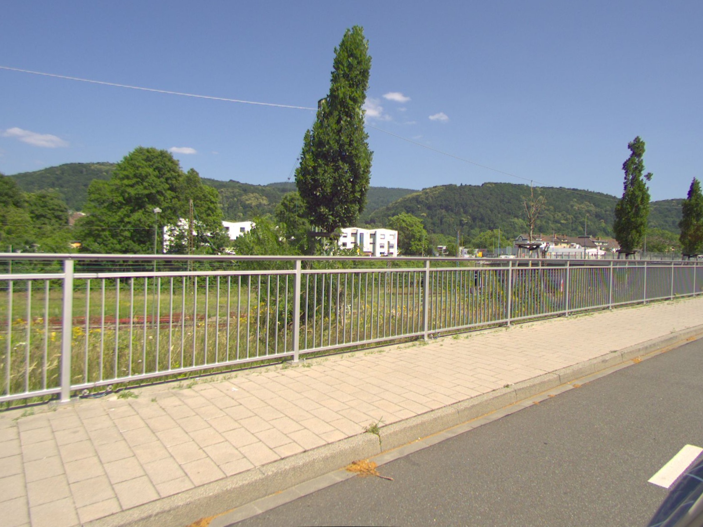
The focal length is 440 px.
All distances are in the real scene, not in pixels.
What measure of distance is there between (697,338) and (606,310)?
8.65 ft

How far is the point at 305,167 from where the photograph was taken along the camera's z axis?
313 inches

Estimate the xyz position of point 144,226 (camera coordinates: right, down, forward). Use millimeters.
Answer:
(-36885, -6369, 77456)

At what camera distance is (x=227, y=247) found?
7.66 metres

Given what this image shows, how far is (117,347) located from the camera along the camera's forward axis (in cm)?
3451

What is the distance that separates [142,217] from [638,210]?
73.8 meters

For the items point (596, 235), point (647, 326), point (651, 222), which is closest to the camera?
point (647, 326)

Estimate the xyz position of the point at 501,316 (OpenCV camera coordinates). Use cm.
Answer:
(300, 103, 874)

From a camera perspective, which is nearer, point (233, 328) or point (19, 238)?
point (233, 328)

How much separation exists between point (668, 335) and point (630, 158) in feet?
38.0

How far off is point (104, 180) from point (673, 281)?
8501 centimetres

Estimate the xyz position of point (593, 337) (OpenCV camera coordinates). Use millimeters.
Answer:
(4130, 1214, 7491)

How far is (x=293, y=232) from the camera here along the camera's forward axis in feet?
28.1

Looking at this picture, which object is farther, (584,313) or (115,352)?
(115,352)

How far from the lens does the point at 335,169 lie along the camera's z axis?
8.01m

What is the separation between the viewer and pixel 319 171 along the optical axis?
7774 millimetres

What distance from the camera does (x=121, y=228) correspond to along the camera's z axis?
74.3 metres

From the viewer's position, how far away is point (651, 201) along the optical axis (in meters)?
16.6

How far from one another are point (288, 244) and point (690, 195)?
22.1 meters

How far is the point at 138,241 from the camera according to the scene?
77449mm

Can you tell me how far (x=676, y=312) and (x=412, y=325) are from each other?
8.11 metres

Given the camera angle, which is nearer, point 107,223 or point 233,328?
point 233,328

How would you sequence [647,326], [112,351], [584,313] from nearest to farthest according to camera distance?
[647,326] < [584,313] < [112,351]
